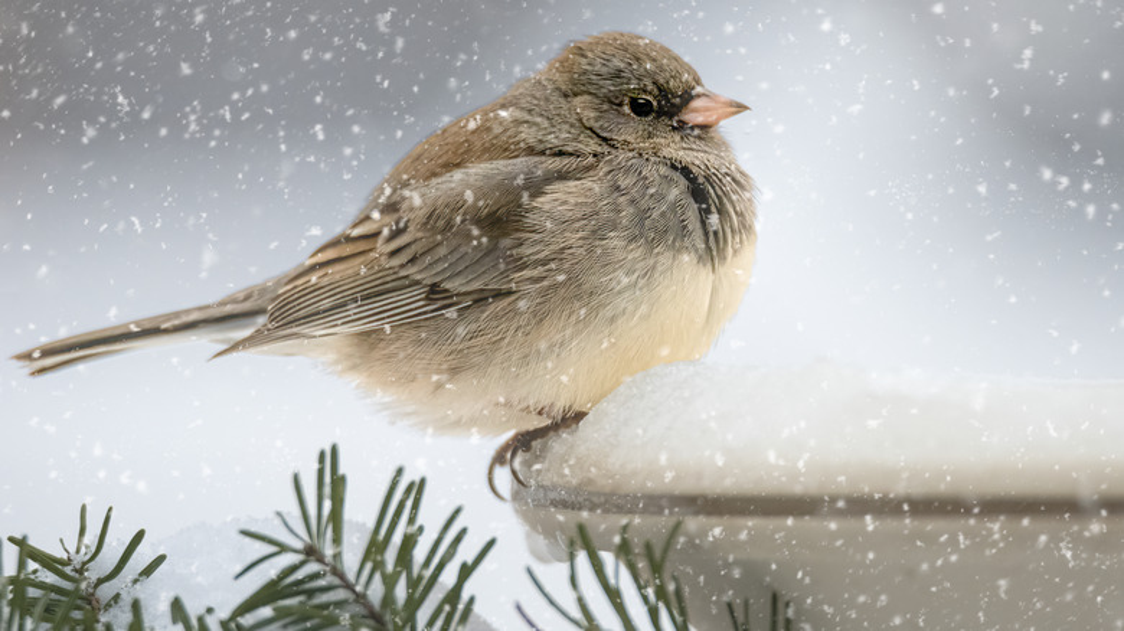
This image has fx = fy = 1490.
Prompt: What's the depth of the bird at pixel (515, 257) in this frame? Use mm. Format: JSON
Response: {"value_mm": 264}

Prompt: How do the surface at (1077, 91) and the surface at (722, 516) compare, which is closer to the camera? Format: JSON
Response: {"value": "surface at (722, 516)"}

Prompt: How far is the surface at (1077, 91) away from the bird at pixel (515, 257)? Use mm. Format: JSON
Response: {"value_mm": 154}

Prompt: For this image, determine the depth of the surface at (1093, 470). Use mm. Format: JSON
Response: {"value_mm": 171}

Prompt: Along the viewing direction, how far away is the surface at (170, 56)? Use mm. Format: JSON
Response: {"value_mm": 326}

Prompt: How far apart, point to point, are the surface at (1093, 470) and the surface at (722, 516)? Use mm. Format: JSON
Response: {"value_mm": 44}

